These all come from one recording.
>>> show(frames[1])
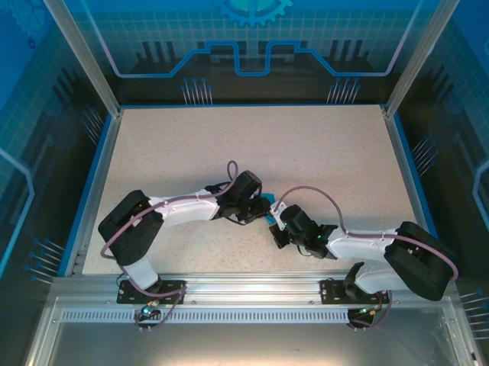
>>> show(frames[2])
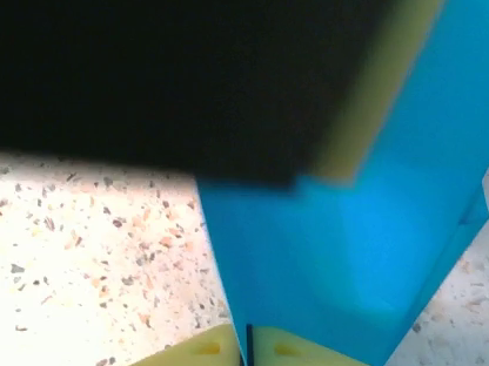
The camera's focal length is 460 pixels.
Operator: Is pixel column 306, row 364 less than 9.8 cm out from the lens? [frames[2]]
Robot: Yes
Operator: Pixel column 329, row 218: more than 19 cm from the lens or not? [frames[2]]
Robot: No
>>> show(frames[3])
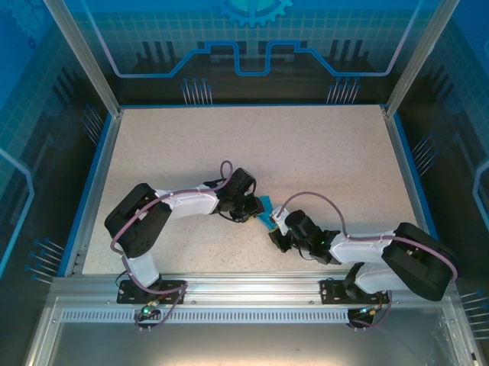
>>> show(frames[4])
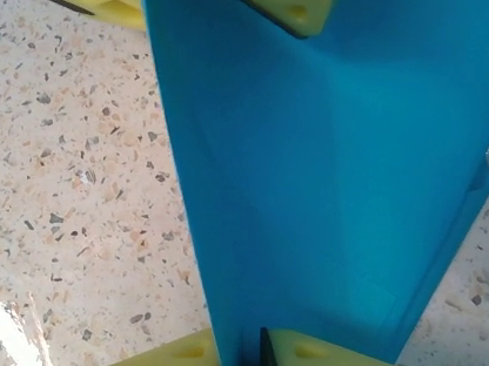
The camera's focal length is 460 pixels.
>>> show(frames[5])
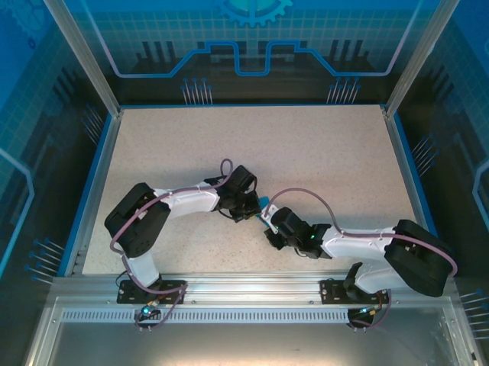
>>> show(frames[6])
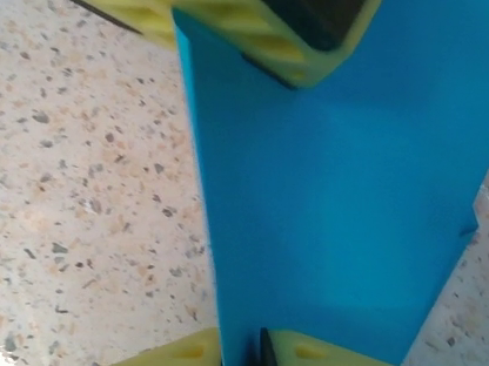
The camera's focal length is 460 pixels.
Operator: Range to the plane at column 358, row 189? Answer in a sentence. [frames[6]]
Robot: I'd estimate 12.5 cm.
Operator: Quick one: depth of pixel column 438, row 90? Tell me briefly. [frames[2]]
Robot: About 12.8 cm.
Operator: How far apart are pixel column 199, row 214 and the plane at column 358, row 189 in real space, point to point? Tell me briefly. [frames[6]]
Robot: Estimated: 4.4 cm.
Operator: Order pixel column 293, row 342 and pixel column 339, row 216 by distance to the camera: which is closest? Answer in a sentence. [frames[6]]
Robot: It's pixel column 293, row 342.
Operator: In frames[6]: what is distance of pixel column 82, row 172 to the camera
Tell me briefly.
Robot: Somewhere near 12.6 cm.
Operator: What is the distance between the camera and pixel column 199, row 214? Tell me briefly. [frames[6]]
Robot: Somewhere near 12.4 cm.
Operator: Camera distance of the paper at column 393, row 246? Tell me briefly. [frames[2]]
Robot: 11.7 cm, roughly.
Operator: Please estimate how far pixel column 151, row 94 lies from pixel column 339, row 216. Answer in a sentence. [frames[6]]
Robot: It comes to 6.3 cm.
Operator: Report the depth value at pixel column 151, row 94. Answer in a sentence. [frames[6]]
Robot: It's 13.2 cm away.
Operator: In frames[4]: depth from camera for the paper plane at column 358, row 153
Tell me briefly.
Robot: 11.0 cm.
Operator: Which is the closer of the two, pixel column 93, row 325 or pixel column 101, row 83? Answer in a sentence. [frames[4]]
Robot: The closer one is pixel column 93, row 325.
